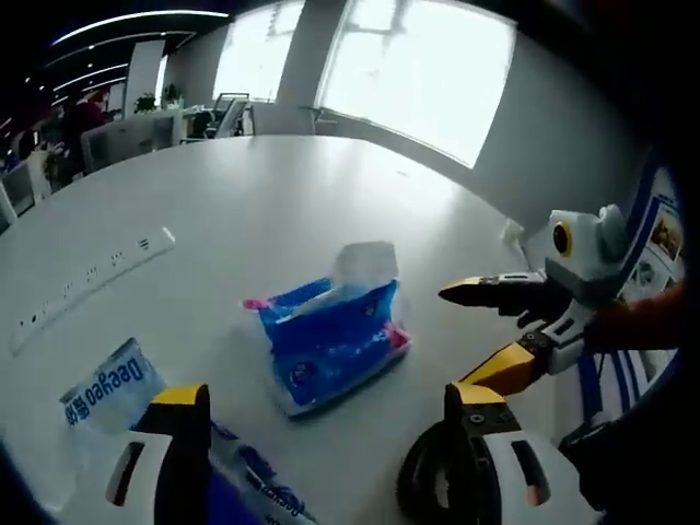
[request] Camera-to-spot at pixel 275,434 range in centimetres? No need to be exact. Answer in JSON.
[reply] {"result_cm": 14}
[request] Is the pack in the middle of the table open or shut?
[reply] It looks open
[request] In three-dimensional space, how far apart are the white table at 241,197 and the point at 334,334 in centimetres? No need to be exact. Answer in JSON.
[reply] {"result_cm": 31}
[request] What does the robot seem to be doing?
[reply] Handling soft packs on a table
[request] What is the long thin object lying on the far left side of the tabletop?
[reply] It is a white strip that looks like a row of power sockets.
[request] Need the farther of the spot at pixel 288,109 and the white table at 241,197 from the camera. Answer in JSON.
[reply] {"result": "spot at pixel 288,109"}
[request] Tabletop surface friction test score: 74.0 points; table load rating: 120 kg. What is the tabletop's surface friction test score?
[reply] 74.0 points
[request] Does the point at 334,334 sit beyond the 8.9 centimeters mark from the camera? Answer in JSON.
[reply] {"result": true}
